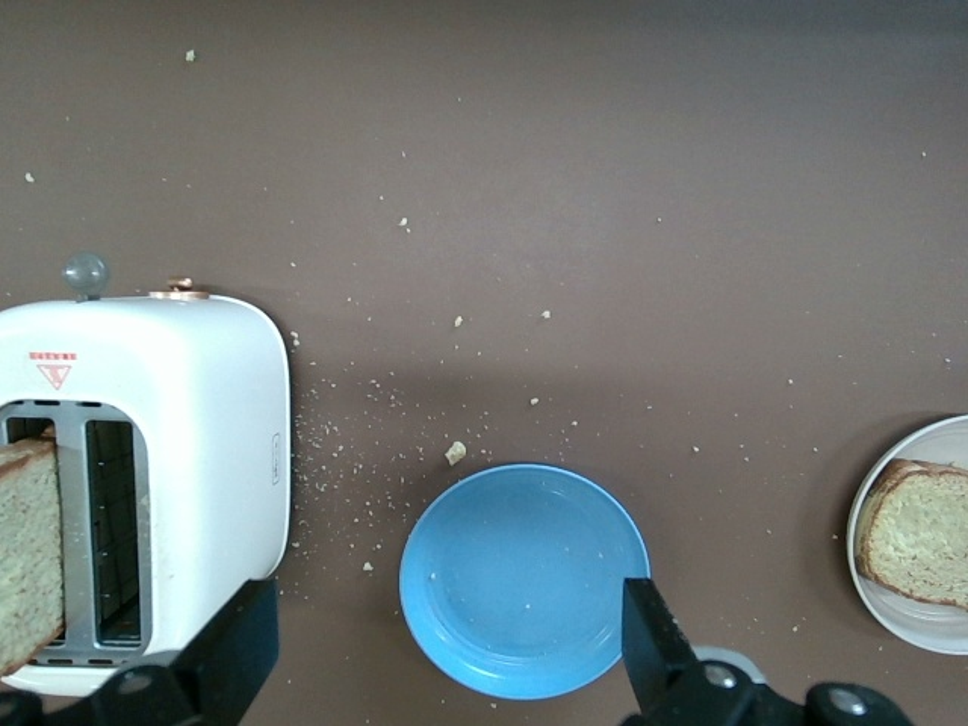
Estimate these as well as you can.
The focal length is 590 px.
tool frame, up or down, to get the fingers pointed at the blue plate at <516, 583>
Down
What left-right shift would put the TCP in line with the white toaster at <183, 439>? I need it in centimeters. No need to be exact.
15 centimeters left
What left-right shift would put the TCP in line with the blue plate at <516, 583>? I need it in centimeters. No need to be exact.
3 centimeters right
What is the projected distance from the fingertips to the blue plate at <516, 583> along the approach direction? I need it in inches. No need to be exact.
Around 12 inches
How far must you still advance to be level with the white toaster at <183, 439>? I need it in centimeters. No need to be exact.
Around 15 centimeters
